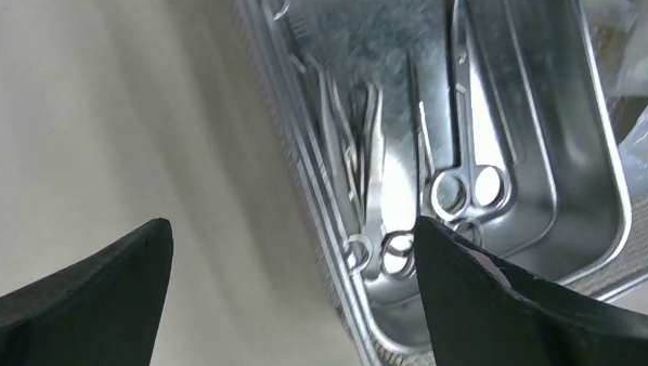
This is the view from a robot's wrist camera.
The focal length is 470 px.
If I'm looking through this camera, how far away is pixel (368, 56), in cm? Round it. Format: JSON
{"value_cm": 26}
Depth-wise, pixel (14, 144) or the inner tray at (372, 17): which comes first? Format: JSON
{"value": "pixel (14, 144)"}
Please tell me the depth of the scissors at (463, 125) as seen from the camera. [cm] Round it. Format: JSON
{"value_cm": 28}
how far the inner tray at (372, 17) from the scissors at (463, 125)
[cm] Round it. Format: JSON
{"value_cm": 8}
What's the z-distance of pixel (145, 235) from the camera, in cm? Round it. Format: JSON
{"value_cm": 12}
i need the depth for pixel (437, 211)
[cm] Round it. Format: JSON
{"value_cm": 28}
